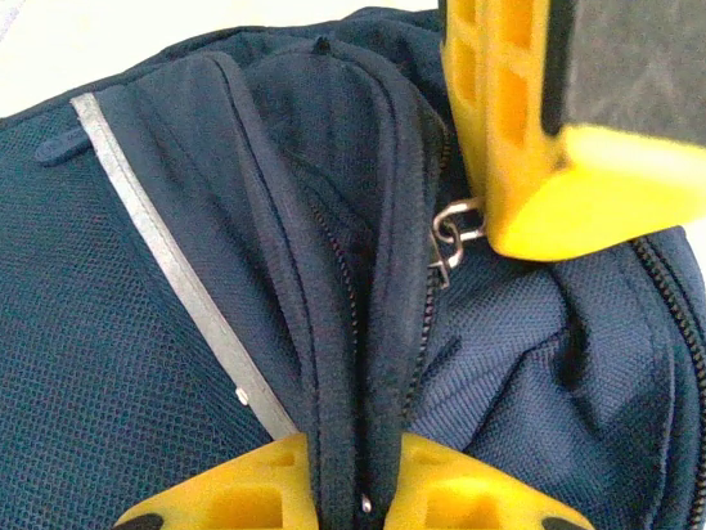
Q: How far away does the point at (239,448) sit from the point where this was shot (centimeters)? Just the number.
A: 10.4
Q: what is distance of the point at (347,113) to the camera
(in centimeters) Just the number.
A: 12.4
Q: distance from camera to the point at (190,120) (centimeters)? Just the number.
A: 15.0
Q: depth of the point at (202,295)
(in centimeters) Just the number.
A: 11.7
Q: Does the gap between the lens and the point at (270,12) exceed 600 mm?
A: no
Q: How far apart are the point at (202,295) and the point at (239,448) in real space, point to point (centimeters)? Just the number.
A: 3.6
